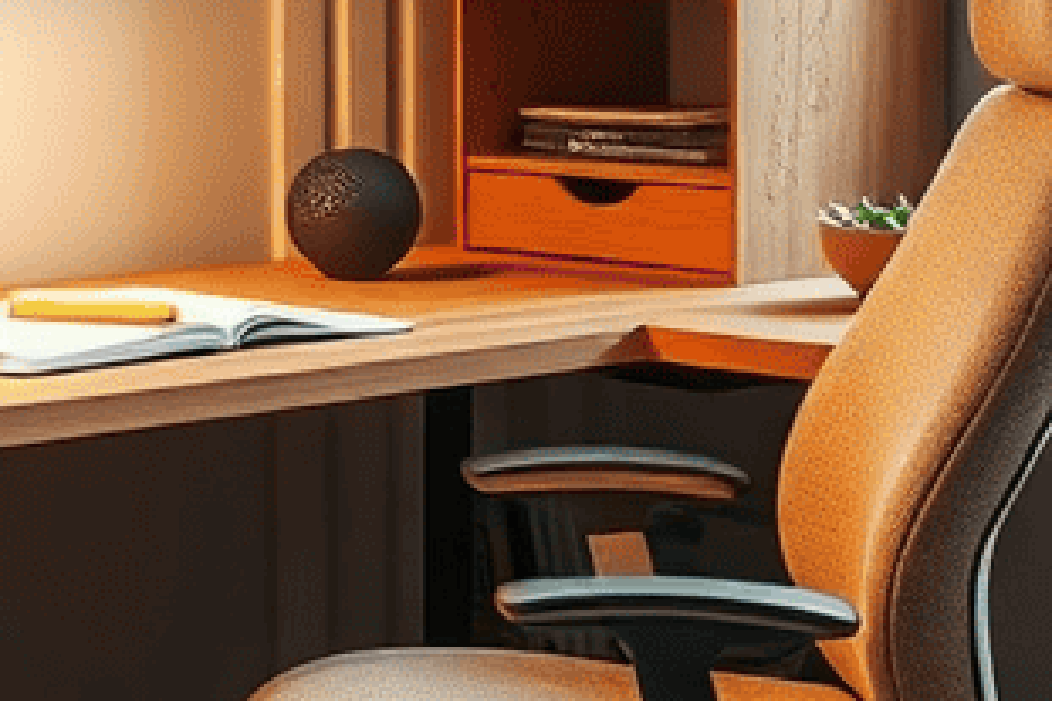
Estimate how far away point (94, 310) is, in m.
2.803
